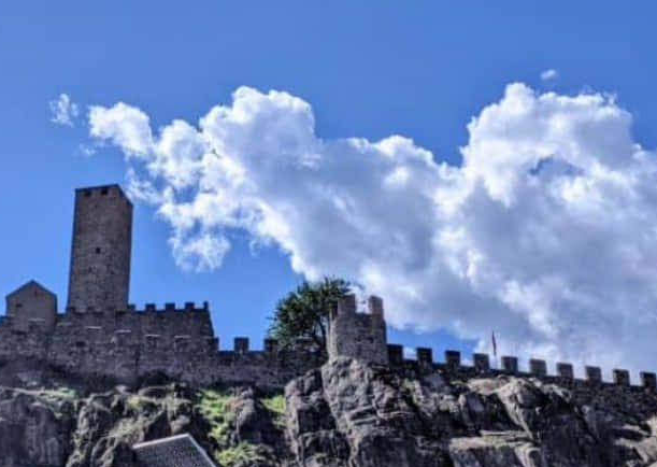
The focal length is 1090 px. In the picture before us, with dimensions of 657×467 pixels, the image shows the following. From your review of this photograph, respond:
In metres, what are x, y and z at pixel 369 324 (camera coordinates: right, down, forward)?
(1.97, 4.45, 53.41)

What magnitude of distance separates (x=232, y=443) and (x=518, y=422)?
12879mm

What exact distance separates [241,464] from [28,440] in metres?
9.53

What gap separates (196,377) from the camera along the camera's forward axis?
53.7 metres

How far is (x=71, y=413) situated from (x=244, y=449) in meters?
8.44

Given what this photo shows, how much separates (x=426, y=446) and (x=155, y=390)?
13.3 m

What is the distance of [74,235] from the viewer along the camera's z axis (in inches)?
2476

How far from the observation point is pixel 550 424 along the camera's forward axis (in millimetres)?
49009

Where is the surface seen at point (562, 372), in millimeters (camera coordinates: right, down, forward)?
(12098, 7271, 57566)

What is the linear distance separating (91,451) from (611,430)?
2425cm

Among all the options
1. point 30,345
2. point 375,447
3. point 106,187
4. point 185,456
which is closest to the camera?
point 185,456

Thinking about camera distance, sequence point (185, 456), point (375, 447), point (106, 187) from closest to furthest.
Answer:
point (185, 456)
point (375, 447)
point (106, 187)

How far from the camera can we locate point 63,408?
161 feet

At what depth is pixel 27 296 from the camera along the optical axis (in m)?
59.0

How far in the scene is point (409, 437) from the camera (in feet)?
154

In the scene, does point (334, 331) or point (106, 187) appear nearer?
point (334, 331)

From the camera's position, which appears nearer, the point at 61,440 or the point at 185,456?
the point at 185,456

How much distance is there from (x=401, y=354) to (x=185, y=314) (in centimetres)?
1139

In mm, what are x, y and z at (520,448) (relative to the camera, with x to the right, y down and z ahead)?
(8170, 9174, 46982)

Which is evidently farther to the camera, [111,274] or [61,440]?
[111,274]

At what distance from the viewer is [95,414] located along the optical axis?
48679 millimetres

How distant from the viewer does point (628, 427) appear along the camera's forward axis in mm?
54322

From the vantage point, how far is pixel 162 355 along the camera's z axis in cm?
5411
